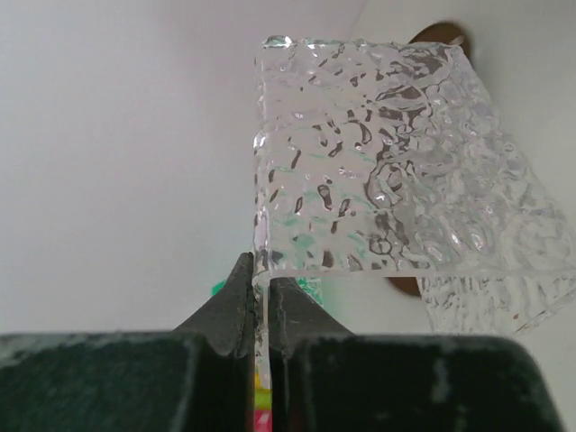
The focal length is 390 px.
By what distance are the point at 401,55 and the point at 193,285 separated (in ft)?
2.003

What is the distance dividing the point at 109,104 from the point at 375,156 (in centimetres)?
49.0

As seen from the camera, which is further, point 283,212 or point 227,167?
point 227,167

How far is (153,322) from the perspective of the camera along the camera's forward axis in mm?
684

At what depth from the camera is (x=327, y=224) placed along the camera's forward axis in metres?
0.110

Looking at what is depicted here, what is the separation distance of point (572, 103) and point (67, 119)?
55.6 centimetres

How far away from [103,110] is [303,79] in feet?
1.517

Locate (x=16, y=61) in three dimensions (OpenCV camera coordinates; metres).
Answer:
(-0.328, -0.186, 0.447)

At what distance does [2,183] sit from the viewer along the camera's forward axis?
49.1cm

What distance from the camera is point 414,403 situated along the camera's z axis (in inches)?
1.22

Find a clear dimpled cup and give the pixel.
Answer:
[397,170]

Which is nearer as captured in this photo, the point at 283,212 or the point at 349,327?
the point at 283,212

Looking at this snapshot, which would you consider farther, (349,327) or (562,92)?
(349,327)

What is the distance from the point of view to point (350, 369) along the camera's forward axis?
33mm

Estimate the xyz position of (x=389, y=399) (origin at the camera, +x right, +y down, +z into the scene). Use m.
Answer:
(0.008, 0.015, 0.031)

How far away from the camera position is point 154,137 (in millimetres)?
555

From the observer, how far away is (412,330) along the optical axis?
15.74 inches

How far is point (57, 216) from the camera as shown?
0.538m
